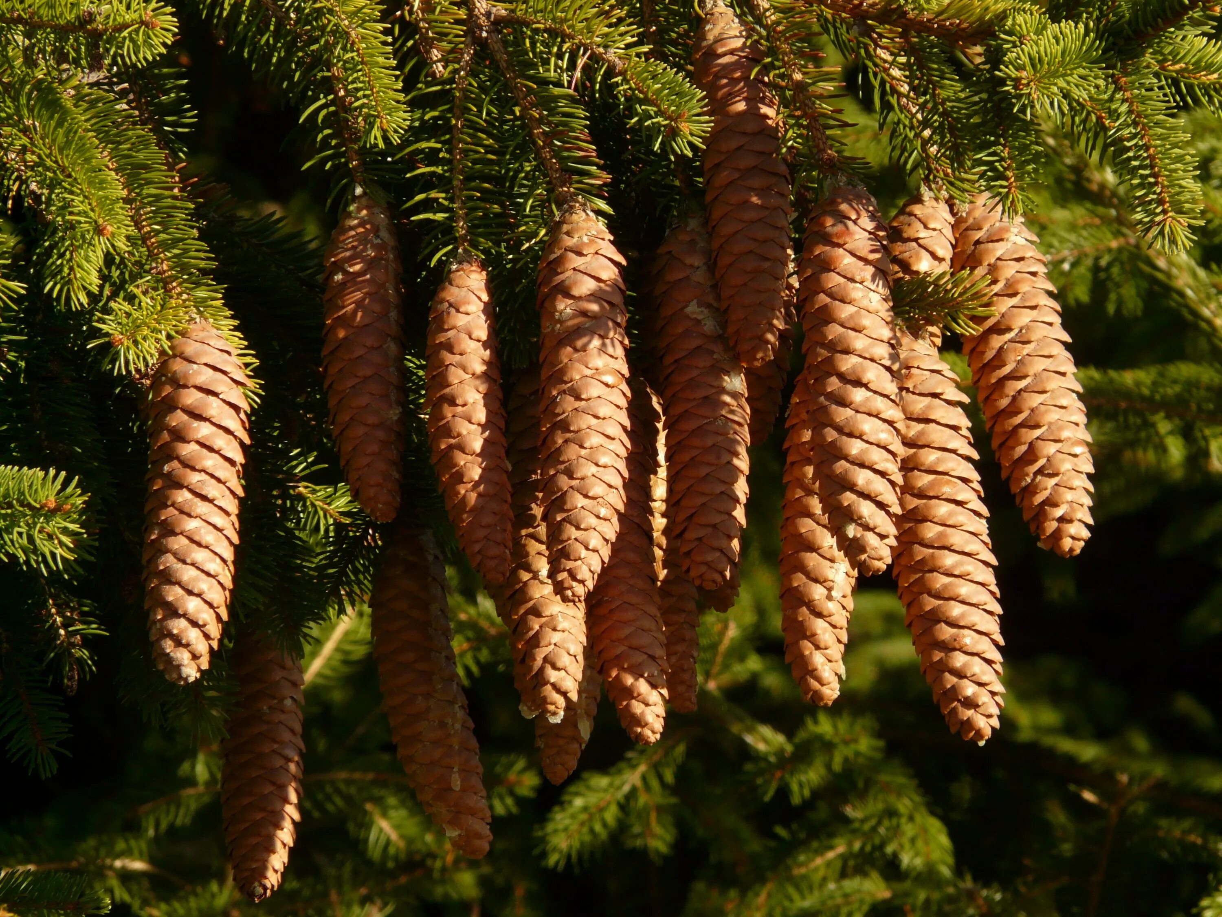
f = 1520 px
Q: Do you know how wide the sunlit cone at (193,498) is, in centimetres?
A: Approximately 2.8 cm.
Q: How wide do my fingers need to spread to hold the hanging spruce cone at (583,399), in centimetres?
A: Approximately 2.7 cm.
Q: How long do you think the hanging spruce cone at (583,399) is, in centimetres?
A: Approximately 12.5 cm.
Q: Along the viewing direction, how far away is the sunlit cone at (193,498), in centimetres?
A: Approximately 48.0 cm.
